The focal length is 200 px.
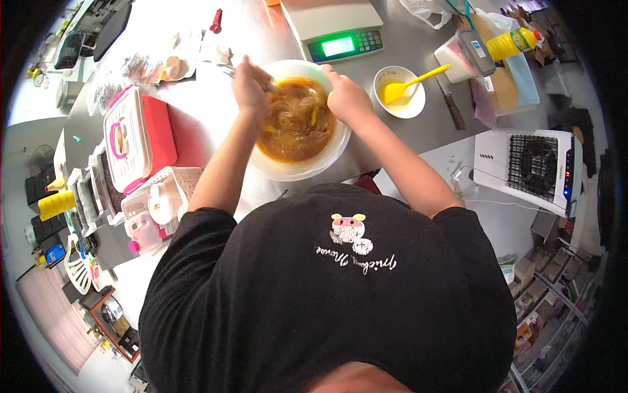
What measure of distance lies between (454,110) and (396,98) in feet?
0.68

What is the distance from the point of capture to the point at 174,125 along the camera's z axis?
0.46 m

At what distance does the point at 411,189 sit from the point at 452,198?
7.0 cm

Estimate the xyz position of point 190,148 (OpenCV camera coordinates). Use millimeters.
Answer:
(-332, -149, 487)

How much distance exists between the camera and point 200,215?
10.51 inches

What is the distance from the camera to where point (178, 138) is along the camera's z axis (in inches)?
18.54

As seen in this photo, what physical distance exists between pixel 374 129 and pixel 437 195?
0.14 metres

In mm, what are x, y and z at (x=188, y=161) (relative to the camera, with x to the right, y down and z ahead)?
(-340, -112, 491)

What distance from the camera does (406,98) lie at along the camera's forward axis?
404mm

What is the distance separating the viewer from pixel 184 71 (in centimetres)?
41.5

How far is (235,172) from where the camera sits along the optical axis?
0.30 meters

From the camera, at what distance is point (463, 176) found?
1267mm

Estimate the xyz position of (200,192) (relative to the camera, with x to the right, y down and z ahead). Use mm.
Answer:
(-173, -14, 292)

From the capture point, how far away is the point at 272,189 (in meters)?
0.49

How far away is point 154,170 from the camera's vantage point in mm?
407
